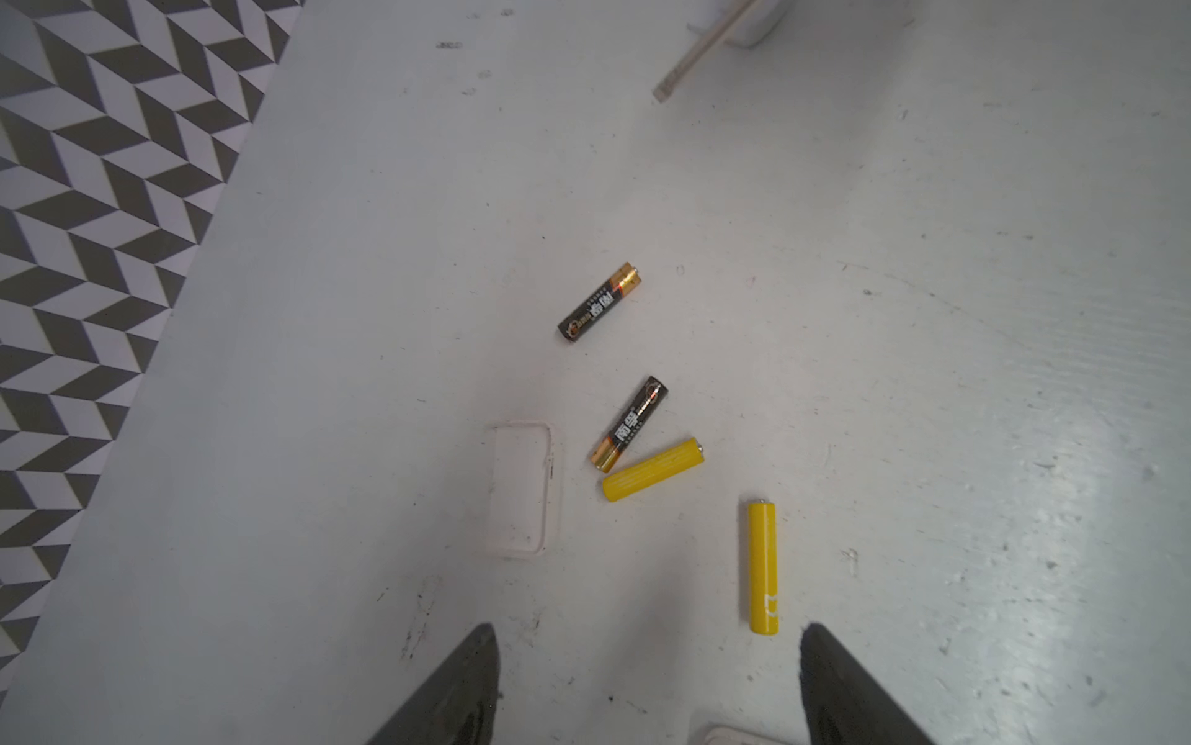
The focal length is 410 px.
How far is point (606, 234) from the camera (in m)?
0.207
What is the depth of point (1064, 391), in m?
0.143
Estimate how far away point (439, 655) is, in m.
0.190
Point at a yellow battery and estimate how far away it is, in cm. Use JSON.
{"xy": [639, 477], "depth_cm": 17.1}
